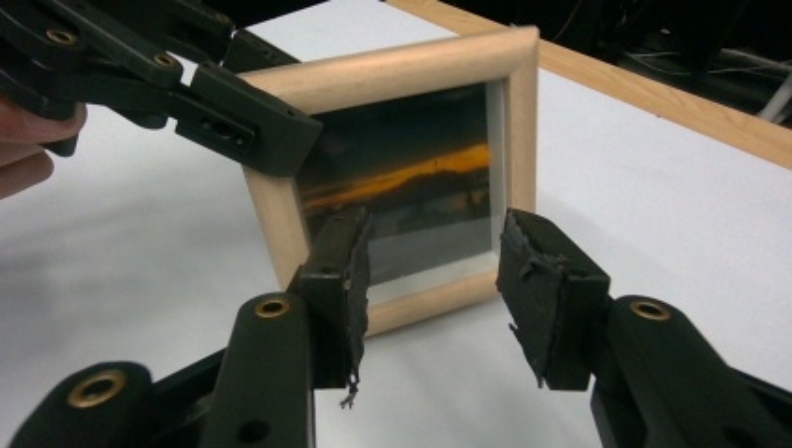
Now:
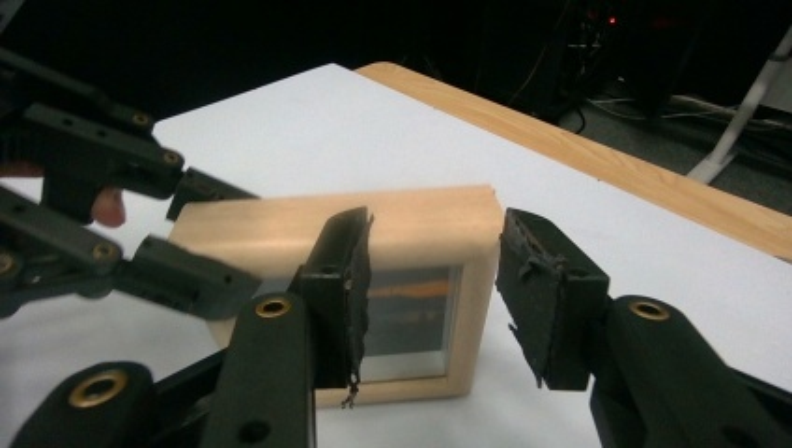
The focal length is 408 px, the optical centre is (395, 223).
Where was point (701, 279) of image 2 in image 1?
[783, 224]
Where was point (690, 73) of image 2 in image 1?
[745, 23]
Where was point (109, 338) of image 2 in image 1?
[122, 266]
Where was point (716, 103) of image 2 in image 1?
[769, 58]
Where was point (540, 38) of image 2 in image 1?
out of view
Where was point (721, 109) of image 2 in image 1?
[775, 64]
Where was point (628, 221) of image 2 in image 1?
[694, 160]
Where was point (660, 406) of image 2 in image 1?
on the gripper
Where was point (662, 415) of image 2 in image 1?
on the gripper
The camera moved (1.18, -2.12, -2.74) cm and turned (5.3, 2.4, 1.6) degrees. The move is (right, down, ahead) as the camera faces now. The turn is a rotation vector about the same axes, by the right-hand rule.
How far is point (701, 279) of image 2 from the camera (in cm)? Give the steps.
Same point in image 1: (783, 224)
Lens distortion: small
Without the rotation = (783, 224) rotated by (-5.3, -2.4, -1.6) degrees = (753, 251)
Parallax in x = 753 − 701 = 52 px
Pixels from centre = 753 − 395 = 358 px
Depth = (focal length × move right − pixels from centre × move ahead) ÷ parallax = (408 × 1.18 − 358 × (-2.74)) ÷ 52 = (481.44 − (-980.92)) ÷ 52 = 1462.36 ÷ 52 = 28.1 cm
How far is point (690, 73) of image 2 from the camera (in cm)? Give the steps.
Same point in image 1: (745, 23)
Lens distortion: small
Without the rotation = (745, 23) rotated by (-5.3, -2.4, -1.6) degrees = (699, 65)
Parallax in x = 699 − 690 = 9 px, too small to triangulate
Estimated depth ≈ 169.9 cm
